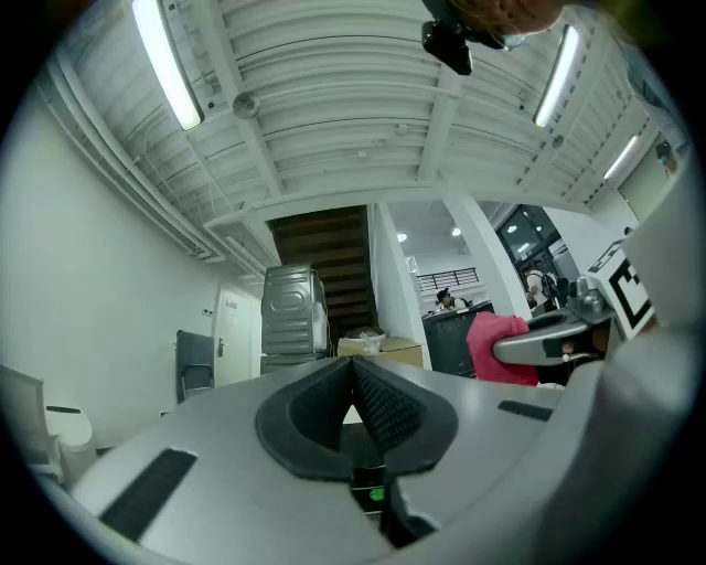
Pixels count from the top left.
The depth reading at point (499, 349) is 0.14 m.
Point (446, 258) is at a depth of 3.71 m.
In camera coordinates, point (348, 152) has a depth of 1.48 m.
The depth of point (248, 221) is 1.79 m.
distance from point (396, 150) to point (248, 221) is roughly 1.88 m
